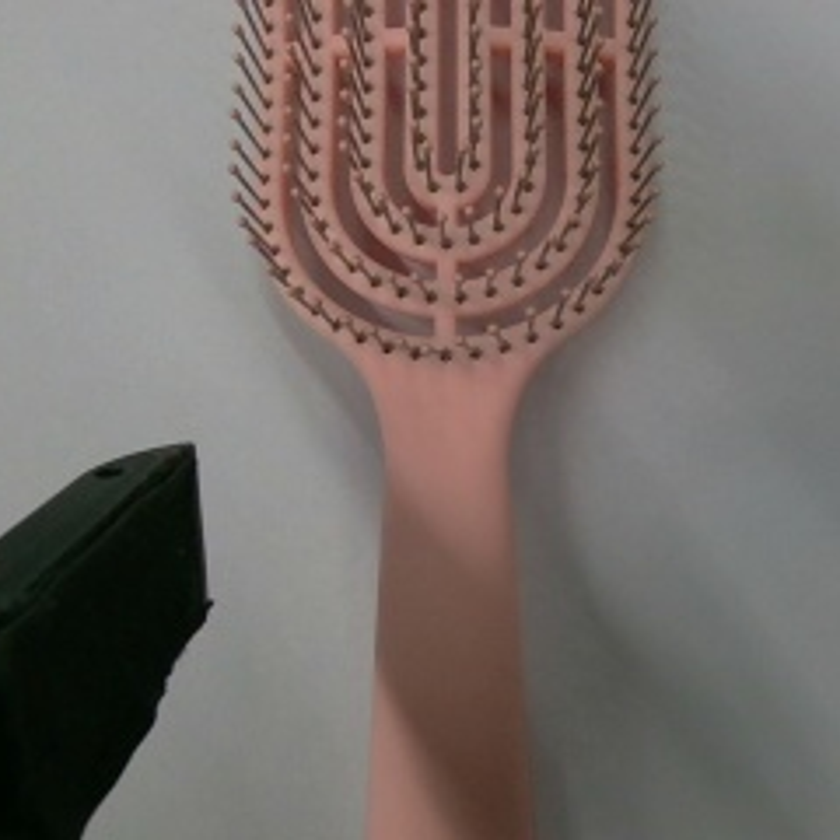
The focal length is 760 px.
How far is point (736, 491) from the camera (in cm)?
14.2
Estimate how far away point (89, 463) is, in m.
0.146
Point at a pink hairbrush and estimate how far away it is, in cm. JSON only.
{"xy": [446, 169], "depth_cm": 13.2}
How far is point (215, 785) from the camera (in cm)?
14.3
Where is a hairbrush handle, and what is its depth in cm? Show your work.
Pixel: (449, 743)
Endpoints: (379, 602), (519, 602)
Size in the image = 519 − 379 = 140 px
True size ≈ 2.2 cm
Distance = focal length × true size / size in the image = 760 × 2.2 / 140 = 11.9 cm
